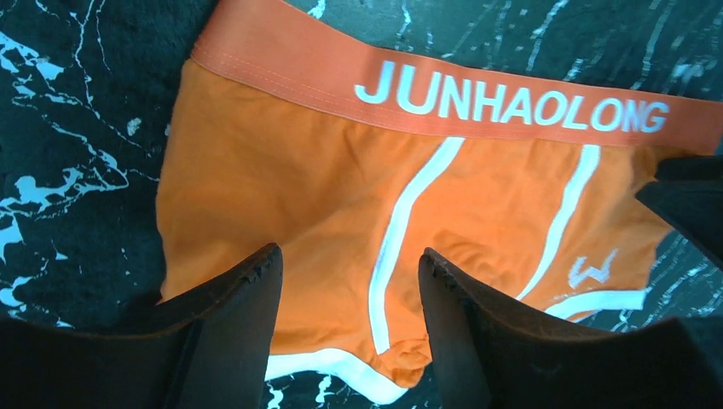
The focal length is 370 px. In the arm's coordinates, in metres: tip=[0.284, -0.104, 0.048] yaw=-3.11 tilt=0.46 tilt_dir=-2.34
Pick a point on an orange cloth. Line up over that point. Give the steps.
Orange cloth: at (357, 152)
Spot straight below the gripper: (331, 219)
Gap right in the picture ≈ 0.013 m
Gap up in the picture ≈ 0.031 m
Picture right, in the arm's axes = (cos(yaw), sin(yaw)) = (cos(-3.11), sin(-3.11)) = (-1.000, -0.032)
Picture up, in the arm's axes = (-sin(yaw), cos(yaw)) = (0.032, -1.000)
Move = gap right × picture right + gap up × picture up = 0.013 × (-1.000, -0.032) + 0.031 × (0.032, -1.000) = (-0.012, -0.031) m
New position = tip + move = (0.284, -0.104) + (-0.012, -0.031) = (0.272, -0.135) m
Distance to move = √((-0.012)² + (-0.031)²) = 0.033 m
Lined up before moving (within 0.02 m)? 0.033 ≥ 0.02, so no
